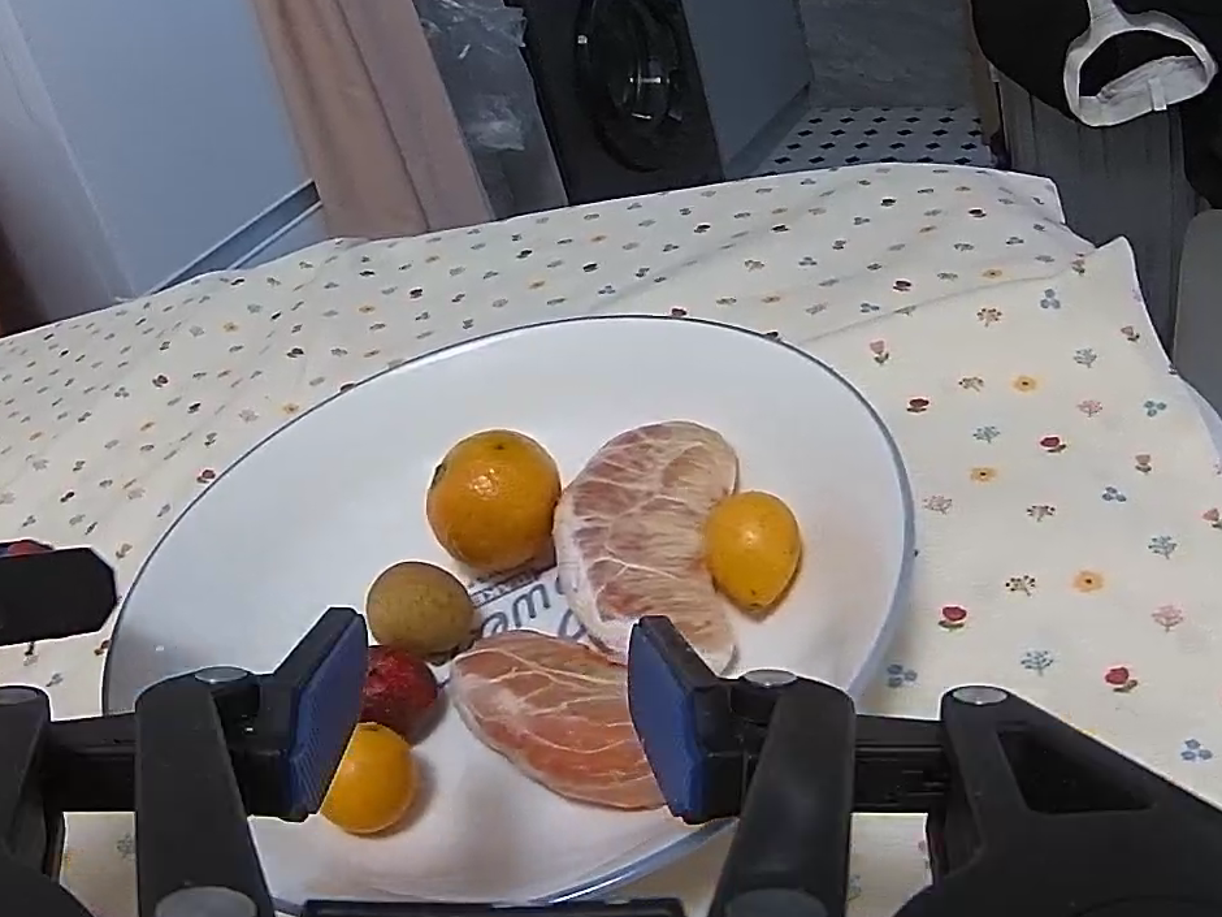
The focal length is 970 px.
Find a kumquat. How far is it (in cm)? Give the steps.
Pixel: (753, 552)
Edges: (715, 587), (791, 511)
Apparent size = sqrt((791 - 715)^2 + (587 - 511)^2) = 107 px
Real size: about 2.6 cm
Distance = focal length * real size / apparent size = 970 * 2.6 / 107 = 23.6 cm
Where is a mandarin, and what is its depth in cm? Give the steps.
Pixel: (495, 500)
Edges: (494, 429), (494, 576)
Apparent size = 576 - 429 = 147 px
Real size: about 4.0 cm
Distance = focal length * real size / apparent size = 970 * 4.0 / 147 = 26.4 cm
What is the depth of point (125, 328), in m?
0.568
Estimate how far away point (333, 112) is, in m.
1.264
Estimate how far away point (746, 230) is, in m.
0.419
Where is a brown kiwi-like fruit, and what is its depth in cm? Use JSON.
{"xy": [421, 606], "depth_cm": 23.9}
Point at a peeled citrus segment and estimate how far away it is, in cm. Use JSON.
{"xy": [564, 721], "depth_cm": 19.3}
